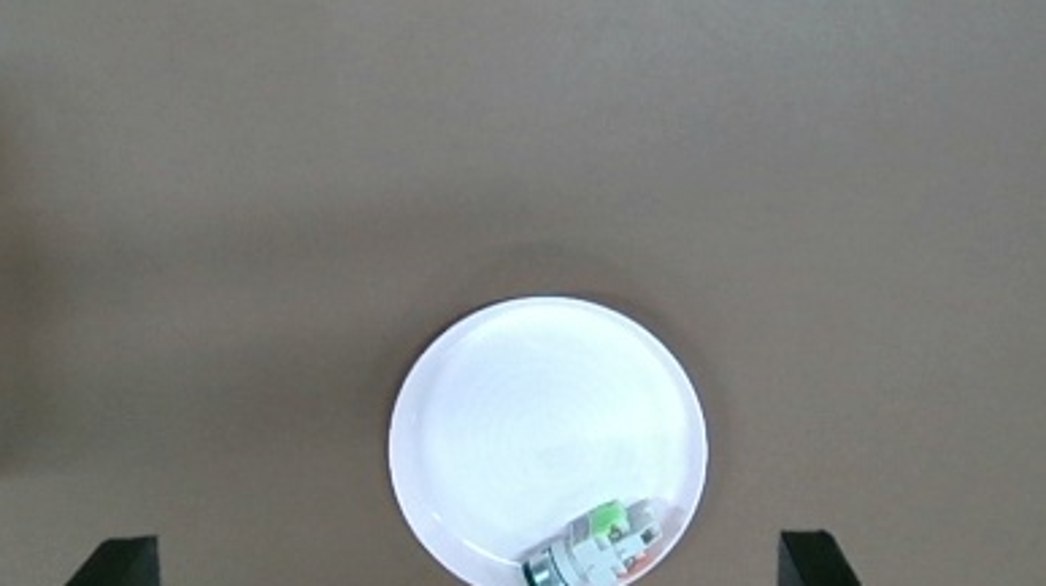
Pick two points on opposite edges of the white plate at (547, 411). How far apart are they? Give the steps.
Real size ≈ 18.2 cm
Edges: (438, 559), (656, 341)
Apparent size = sqrt((656 - 438)^2 + (559 - 341)^2) = 308 px
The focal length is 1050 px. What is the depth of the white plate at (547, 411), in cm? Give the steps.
Distance = focal length * real size / apparent size = 1050 * 18.2 / 308 = 62.0 cm
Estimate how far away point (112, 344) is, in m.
0.623
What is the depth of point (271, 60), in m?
0.606
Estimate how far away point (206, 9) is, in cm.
60.4
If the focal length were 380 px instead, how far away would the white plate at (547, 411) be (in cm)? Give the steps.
Distance = focal length * real size / apparent size = 380 * 18.2 / 308 = 22.5 cm
